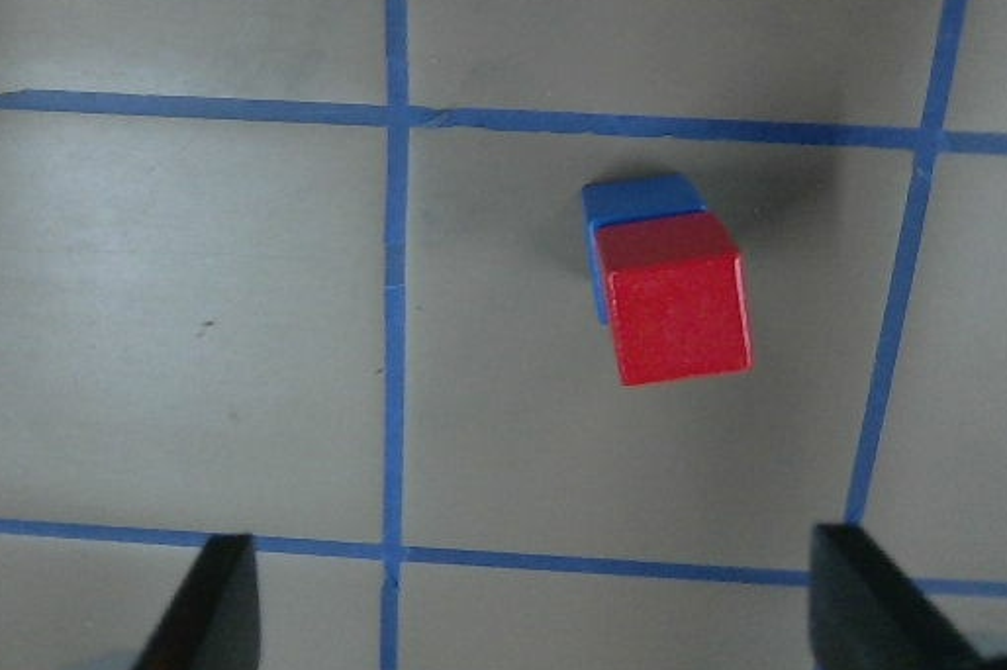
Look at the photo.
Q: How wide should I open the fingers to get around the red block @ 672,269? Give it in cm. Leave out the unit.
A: 4.9
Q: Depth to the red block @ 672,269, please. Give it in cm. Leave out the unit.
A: 33.1
